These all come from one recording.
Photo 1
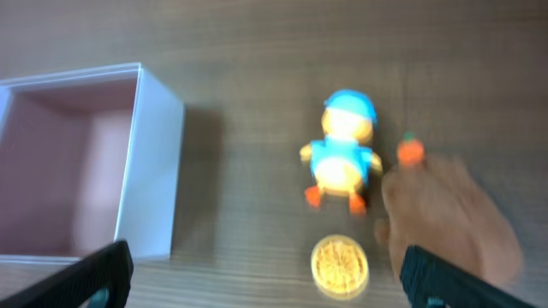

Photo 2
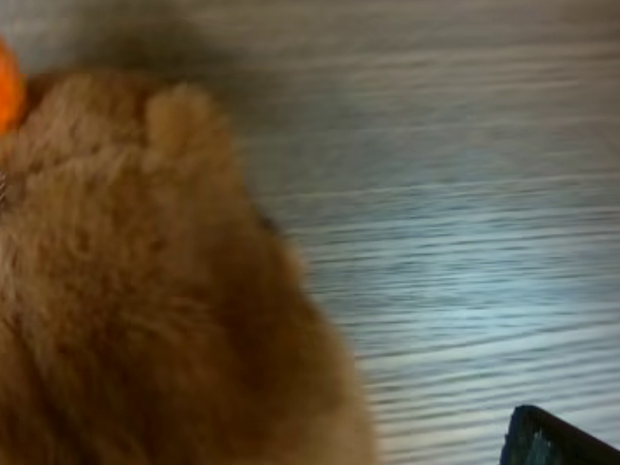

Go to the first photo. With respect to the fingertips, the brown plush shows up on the right side of the frame.
